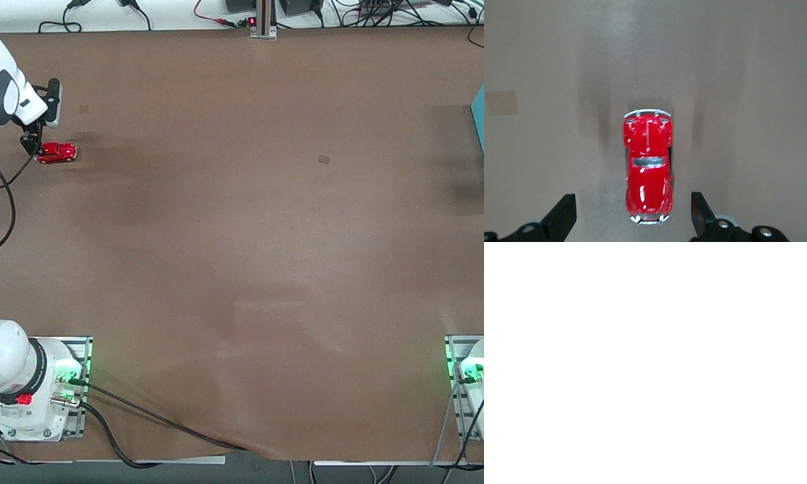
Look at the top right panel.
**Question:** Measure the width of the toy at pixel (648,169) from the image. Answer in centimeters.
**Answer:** It measures about 3.9cm.

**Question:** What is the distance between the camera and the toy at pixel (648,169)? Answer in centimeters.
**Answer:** Depth: 16.7cm.

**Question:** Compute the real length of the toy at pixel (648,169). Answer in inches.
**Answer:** It's 4.5in long.

